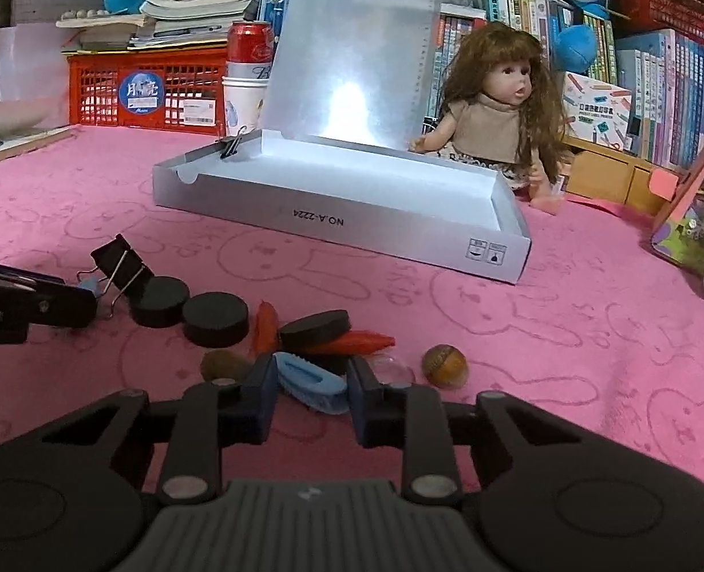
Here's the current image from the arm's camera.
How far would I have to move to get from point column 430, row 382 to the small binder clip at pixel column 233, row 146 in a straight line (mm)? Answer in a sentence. The distance of point column 430, row 382 from the small binder clip at pixel column 233, row 146 is about 362mm.
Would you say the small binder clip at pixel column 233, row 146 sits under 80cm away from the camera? yep
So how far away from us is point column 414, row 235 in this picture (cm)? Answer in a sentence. Along the camera's viewing axis, point column 414, row 235 is 29.7cm out.
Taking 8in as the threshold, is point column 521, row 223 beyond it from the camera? yep
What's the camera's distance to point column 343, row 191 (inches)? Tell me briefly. Point column 343, row 191 appears at a camera distance of 16.6in.
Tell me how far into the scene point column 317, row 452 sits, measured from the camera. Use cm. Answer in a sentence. The range from the camera to point column 317, row 452 is 15.4cm.
